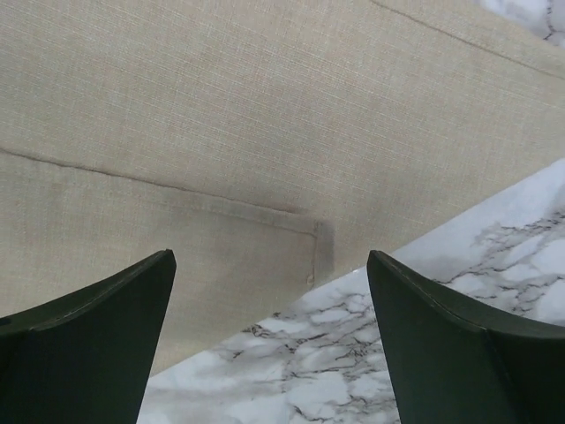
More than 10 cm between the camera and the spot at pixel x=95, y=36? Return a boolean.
True
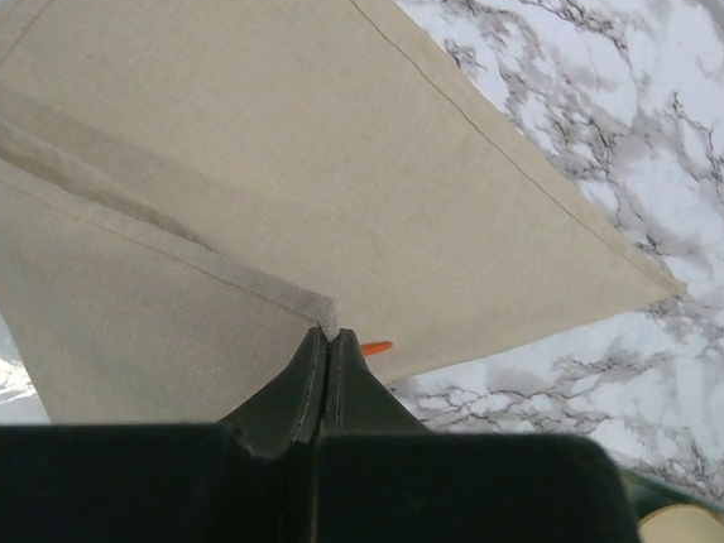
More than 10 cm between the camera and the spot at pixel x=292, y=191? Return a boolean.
True
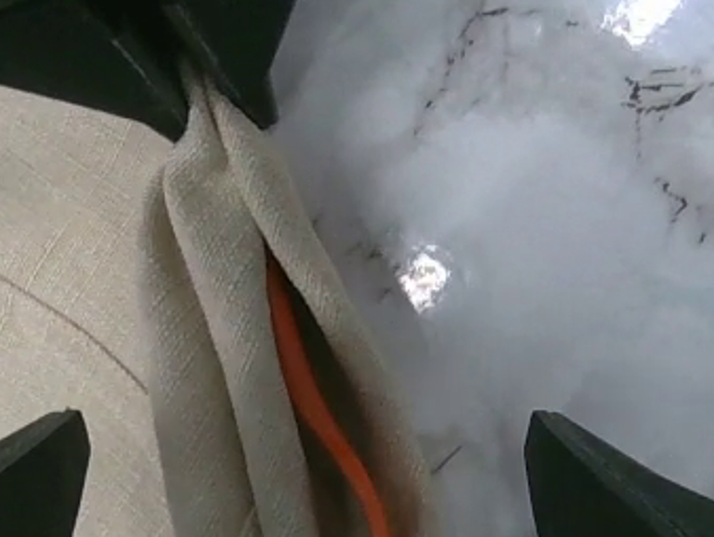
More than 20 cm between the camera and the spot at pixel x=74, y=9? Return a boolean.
False
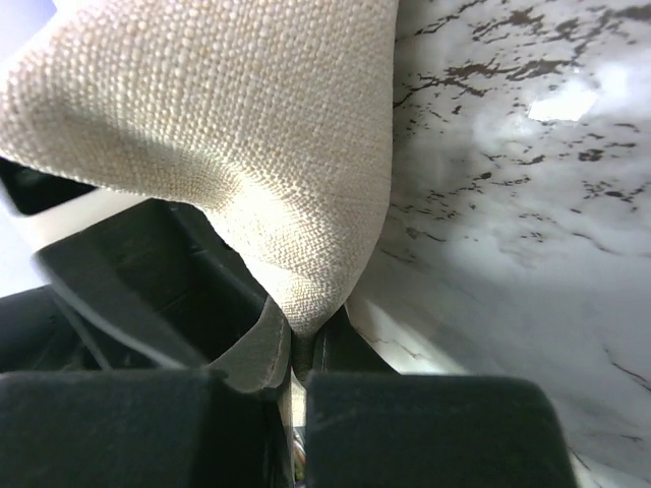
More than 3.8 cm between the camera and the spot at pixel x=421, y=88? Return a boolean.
True
